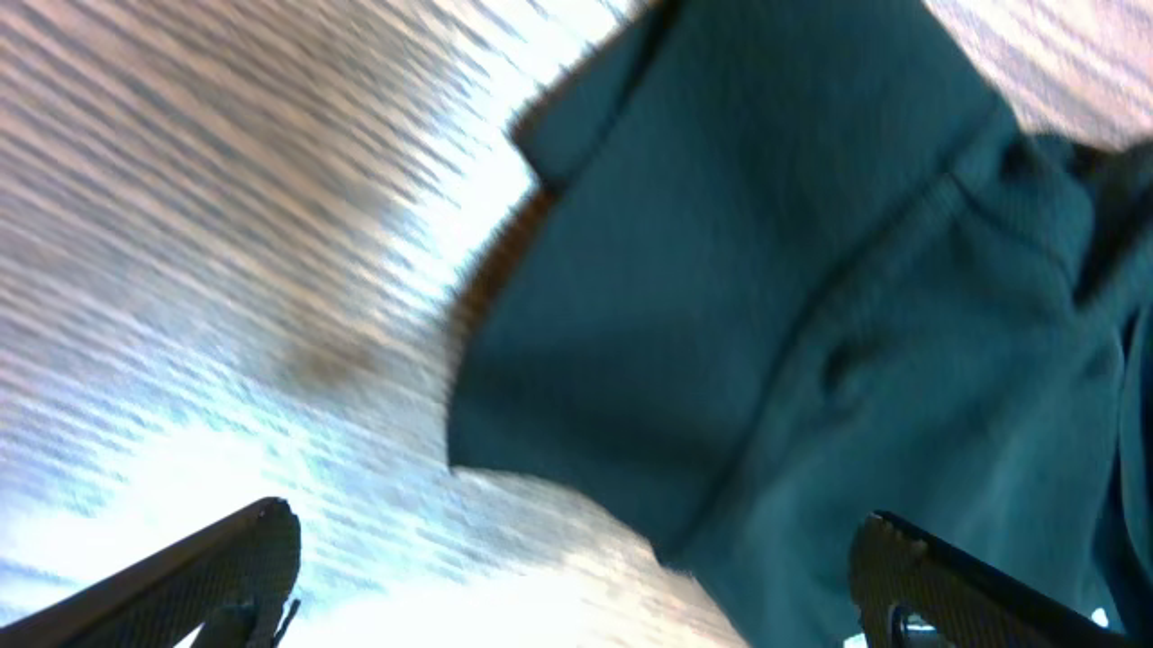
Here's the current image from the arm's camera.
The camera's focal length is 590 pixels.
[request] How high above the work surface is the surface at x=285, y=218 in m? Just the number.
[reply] 0.000
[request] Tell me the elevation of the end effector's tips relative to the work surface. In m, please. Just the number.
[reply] 0.052
